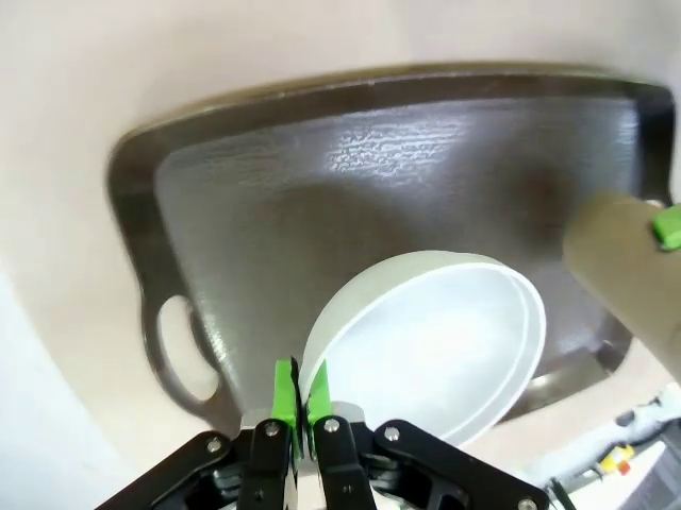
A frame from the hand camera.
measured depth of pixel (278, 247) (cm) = 22.5
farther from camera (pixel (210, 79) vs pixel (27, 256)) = pixel (27, 256)
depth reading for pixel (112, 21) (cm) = 15.3
